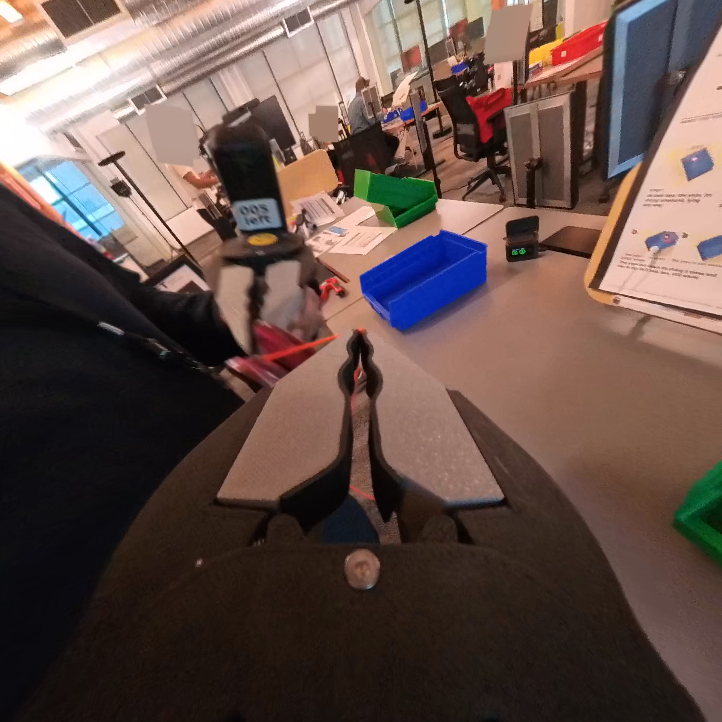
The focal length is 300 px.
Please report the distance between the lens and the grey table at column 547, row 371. About 21.5 in
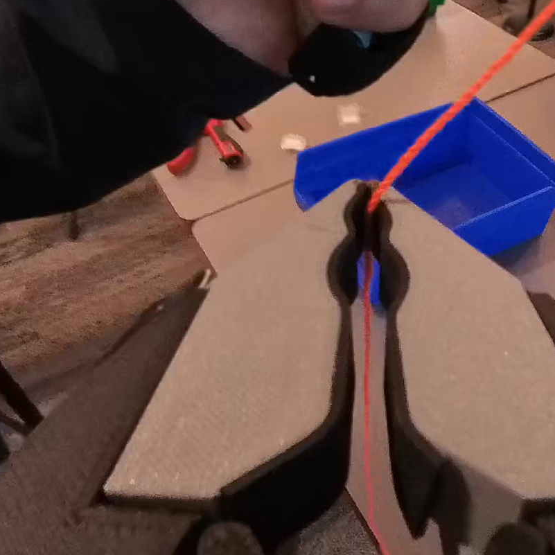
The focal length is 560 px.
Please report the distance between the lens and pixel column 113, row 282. About 70.8 in
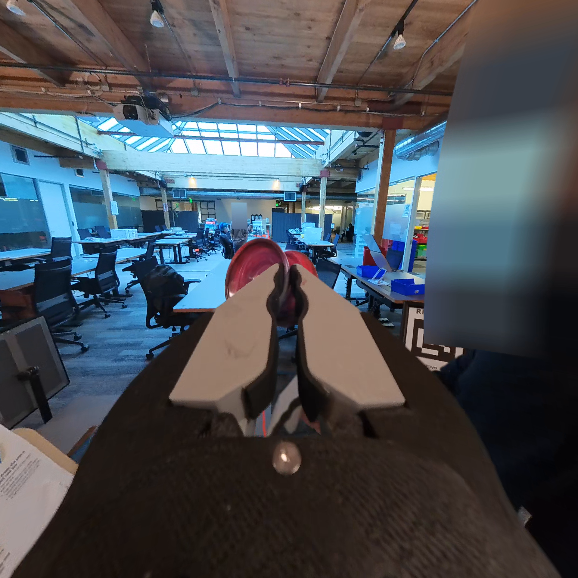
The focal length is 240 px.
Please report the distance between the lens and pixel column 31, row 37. About 114.9 in
